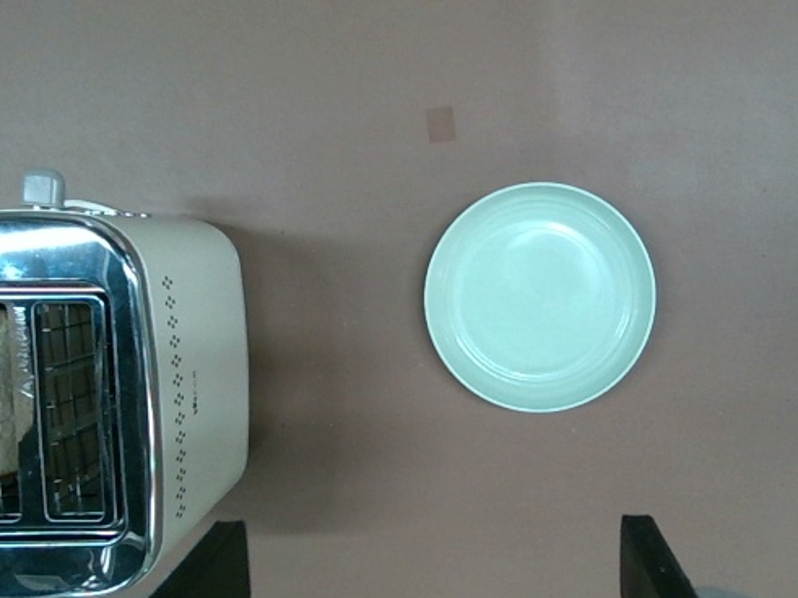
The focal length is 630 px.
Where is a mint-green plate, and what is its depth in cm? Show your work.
Position in the image: (540, 278)
Opposite edges: (425, 298), (655, 298)
Apparent size = 655 - 425 = 230 px
Actual size ≈ 20.0 cm
Depth = focal length · actual size / apparent size = 630 · 20.0 / 230 = 54.8 cm
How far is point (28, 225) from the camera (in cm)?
37.5
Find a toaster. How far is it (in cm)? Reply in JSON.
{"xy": [103, 361], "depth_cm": 38.6}
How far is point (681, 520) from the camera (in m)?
0.586
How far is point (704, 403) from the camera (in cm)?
57.6
